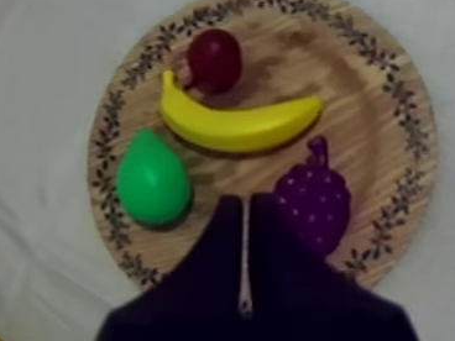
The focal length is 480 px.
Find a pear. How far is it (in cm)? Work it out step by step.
Pixel: (152, 179)
Edges: (124, 155), (183, 215)
Apparent size = √((183 - 124)² + (215 - 155)²) = 84 px
Physical size ≈ 7.2 cm
Depth = focal length · physical size / apparent size = 480 · 7.2 / 84 = 41.1 cm
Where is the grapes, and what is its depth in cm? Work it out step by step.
Pixel: (313, 205)
Edges: (298, 163), (336, 248)
Apparent size = √((336 - 298)² + (248 - 163)²) = 93 px
Physical size ≈ 7.3 cm
Depth = focal length · physical size / apparent size = 480 · 7.3 / 93 = 37.7 cm
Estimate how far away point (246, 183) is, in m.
0.425
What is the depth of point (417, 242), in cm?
36.7
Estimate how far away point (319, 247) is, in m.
0.338
